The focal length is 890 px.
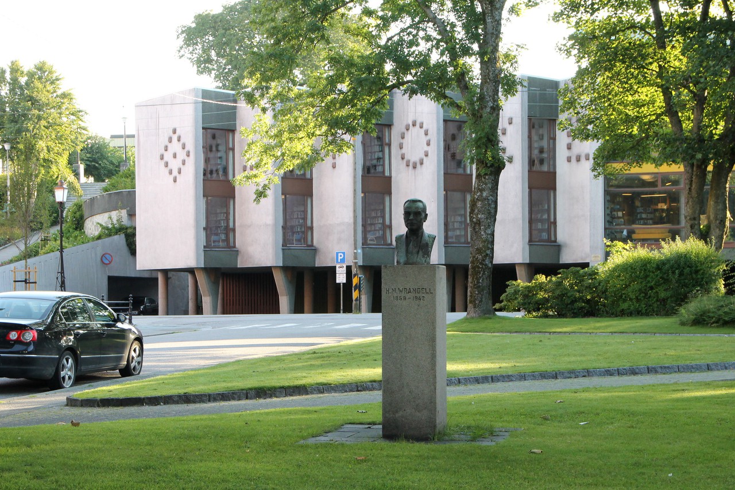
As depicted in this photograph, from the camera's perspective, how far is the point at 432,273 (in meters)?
7.73

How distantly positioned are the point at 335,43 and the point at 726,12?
1377 inches

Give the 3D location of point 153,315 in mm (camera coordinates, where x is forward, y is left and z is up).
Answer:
(52625, 12708, -4151)

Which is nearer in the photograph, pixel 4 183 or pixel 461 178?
pixel 461 178

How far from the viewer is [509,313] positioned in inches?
1367

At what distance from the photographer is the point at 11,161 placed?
189 feet

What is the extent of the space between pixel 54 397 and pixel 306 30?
56.1ft

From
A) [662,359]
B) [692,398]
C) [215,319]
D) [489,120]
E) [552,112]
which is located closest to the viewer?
[692,398]

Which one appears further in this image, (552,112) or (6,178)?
(6,178)

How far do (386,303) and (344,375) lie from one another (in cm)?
597

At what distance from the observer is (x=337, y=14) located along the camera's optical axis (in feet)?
92.6

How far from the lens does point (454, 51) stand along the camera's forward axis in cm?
2534

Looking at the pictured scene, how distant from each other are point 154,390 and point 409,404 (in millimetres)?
5449

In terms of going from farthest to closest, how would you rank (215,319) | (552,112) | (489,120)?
(552,112), (215,319), (489,120)

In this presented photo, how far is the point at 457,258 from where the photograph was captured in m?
46.1

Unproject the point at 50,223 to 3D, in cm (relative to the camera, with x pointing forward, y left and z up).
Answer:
(6562, 2344, 161)

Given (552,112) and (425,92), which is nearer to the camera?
(425,92)

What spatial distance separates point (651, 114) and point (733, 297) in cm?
925

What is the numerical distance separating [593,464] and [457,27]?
2139 centimetres

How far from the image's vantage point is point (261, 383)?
1266cm

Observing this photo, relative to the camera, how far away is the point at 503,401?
1040 cm

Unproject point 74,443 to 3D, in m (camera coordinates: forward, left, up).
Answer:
(7.50, 2.47, -1.67)

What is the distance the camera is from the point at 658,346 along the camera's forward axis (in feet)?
59.3
